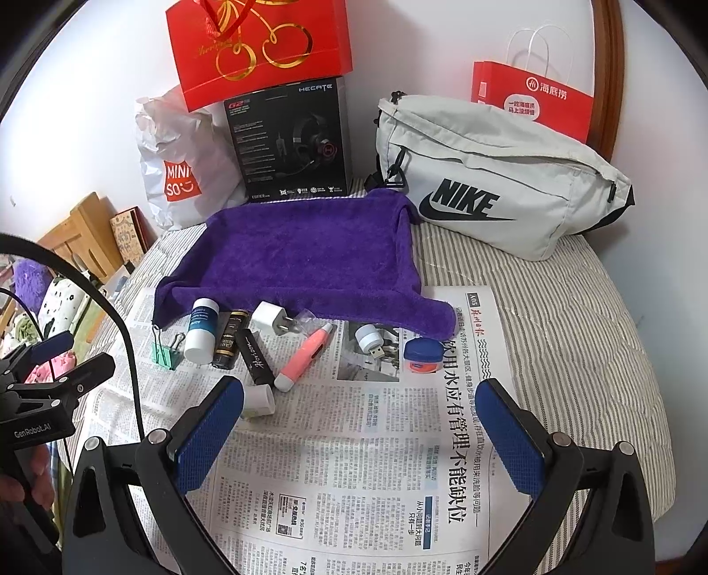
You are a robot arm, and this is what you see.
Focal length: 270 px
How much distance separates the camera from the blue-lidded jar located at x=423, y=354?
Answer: Around 9.2 inches.
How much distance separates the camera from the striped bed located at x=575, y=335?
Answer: Around 10.2 inches.
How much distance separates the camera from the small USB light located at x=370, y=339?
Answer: Around 10.2 inches.
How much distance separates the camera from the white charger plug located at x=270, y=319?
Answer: Around 11.1 inches.
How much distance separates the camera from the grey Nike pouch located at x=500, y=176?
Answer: Around 11.8 inches.
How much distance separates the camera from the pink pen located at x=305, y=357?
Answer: Around 10.4 inches.
